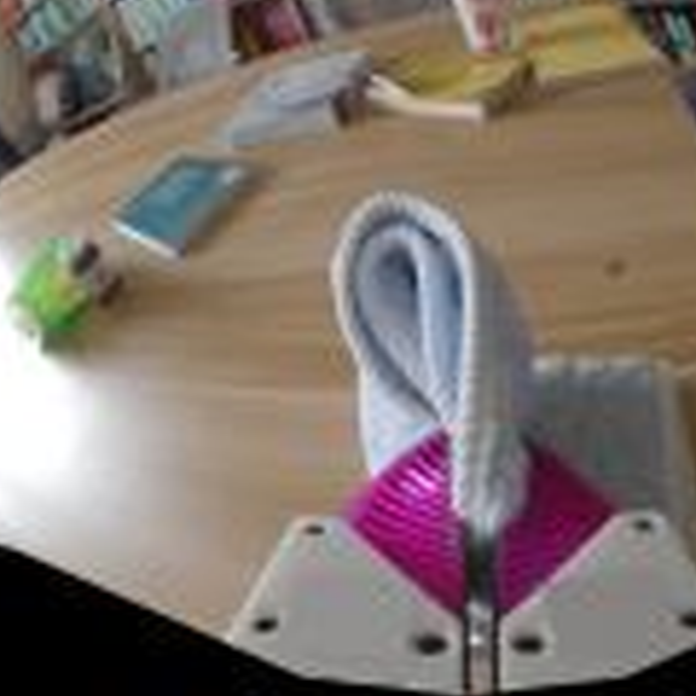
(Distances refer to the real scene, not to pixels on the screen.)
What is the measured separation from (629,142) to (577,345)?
26.5 centimetres

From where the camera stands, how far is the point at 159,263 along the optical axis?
659mm

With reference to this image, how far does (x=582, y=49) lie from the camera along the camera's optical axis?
0.558 m

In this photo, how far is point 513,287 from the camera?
39.9cm

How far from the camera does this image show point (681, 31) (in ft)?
4.446

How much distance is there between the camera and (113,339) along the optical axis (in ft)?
1.959

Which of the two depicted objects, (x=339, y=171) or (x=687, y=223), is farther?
(x=339, y=171)

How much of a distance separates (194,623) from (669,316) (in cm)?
43.4

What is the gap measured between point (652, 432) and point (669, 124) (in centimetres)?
38.8

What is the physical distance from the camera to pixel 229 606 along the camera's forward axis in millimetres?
335

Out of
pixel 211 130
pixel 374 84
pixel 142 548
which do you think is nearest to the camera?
pixel 142 548

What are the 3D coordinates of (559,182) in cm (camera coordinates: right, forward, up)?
(20.6, 44.8, 16.0)

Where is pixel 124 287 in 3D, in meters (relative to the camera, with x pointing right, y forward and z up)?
(-0.318, 0.663, 0.068)

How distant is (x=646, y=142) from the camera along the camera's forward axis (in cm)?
43.2

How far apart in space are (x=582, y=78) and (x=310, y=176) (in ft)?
1.250

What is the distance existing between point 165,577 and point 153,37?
8.372 ft

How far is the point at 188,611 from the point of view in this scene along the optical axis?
34.3 centimetres

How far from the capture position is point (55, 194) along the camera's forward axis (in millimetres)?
1152

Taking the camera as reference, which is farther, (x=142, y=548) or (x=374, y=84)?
(x=374, y=84)

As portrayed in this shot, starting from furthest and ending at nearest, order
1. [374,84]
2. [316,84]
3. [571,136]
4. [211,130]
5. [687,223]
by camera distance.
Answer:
[211,130]
[316,84]
[374,84]
[571,136]
[687,223]

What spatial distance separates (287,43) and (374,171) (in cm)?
183.0

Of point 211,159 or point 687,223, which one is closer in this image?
point 687,223

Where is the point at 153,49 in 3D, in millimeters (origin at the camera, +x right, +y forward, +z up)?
(-1095, 2147, 1421)
